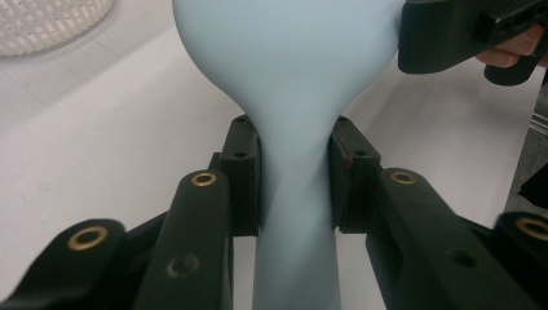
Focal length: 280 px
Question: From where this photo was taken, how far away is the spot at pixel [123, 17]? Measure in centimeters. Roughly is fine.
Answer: 24 centimetres

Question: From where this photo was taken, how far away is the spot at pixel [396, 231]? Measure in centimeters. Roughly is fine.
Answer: 6 centimetres

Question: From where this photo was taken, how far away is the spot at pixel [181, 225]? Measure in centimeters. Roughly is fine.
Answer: 6 centimetres

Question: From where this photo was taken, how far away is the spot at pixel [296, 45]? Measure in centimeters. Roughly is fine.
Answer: 8 centimetres

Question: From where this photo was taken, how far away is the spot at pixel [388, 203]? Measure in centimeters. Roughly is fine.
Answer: 7 centimetres

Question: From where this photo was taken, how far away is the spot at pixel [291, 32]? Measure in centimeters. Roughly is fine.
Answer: 7 centimetres

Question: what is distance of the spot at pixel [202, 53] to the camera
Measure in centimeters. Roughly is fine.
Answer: 8 centimetres

